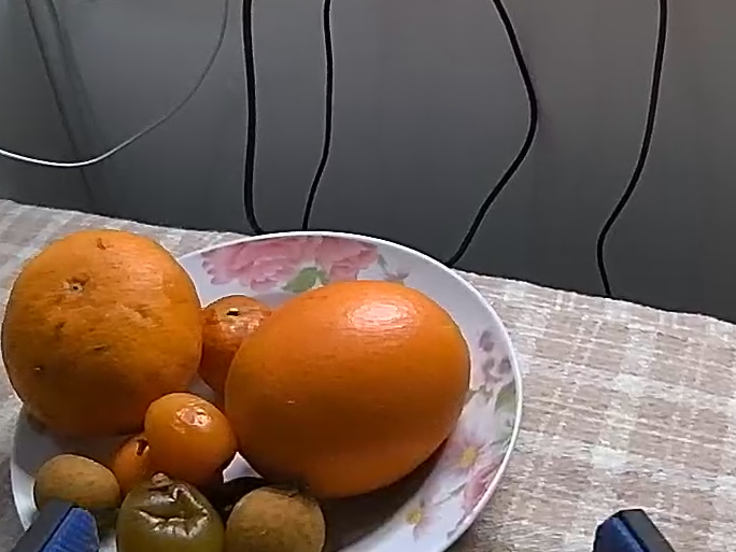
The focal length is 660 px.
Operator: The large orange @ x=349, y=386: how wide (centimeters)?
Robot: 7 cm
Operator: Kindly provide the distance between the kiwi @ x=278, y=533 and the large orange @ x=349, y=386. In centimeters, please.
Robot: 4 cm
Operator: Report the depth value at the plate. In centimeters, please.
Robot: 18 cm
